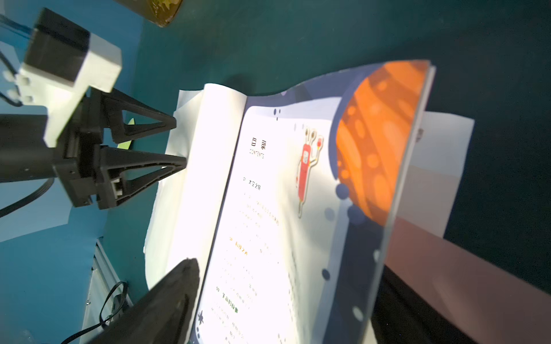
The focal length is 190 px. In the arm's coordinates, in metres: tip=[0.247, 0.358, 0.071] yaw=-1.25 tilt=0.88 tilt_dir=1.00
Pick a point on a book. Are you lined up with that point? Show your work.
Book: at (280, 203)
Going straight down, the gripper lands at: (324, 252)
Error right in the picture ~ -0.027 m
Error up in the picture ~ 0.032 m
Picture right, in the arm's axes = (cos(yaw), sin(yaw)) = (cos(-1.25), sin(-1.25)) = (0.315, -0.949)
Picture up, in the arm's axes = (-sin(yaw), cos(yaw)) = (0.949, 0.315)
Move = error right * picture right + error up * picture up = -0.027 * (0.315, -0.949) + 0.032 * (0.949, 0.315) = (0.022, 0.036) m
Goal = tip + move = (0.247, 0.358) + (0.022, 0.036) = (0.269, 0.394) m
Distance to move = sqrt(0.022**2 + 0.036**2) = 0.042 m
Lined up (within 0.02 m)? 0.042 >= 0.02, so no
